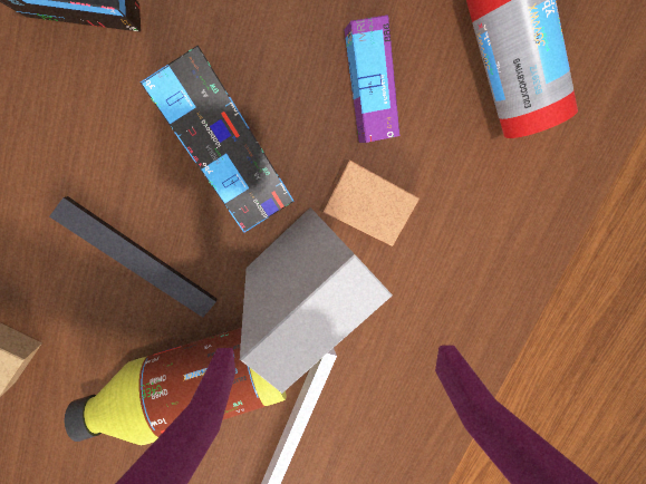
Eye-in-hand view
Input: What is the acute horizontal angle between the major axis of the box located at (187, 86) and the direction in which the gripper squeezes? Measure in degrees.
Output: 59
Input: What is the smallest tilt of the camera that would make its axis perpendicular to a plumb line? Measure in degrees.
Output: 72
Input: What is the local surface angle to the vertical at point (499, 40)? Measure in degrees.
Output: 26
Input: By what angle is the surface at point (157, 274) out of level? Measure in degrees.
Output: 0
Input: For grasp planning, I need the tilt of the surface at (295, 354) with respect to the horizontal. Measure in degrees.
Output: 0
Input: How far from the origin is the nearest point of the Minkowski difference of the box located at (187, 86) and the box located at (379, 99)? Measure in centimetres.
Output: 7
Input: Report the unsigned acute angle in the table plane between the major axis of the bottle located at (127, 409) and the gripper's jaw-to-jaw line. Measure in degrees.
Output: 14
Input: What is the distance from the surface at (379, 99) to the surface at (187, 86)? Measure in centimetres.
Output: 13
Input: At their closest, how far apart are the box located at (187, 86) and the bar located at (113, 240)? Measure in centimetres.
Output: 6
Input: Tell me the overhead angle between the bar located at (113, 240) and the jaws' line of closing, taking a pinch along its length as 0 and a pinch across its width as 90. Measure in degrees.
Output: 42
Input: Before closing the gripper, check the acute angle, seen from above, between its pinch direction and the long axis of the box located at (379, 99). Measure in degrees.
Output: 80
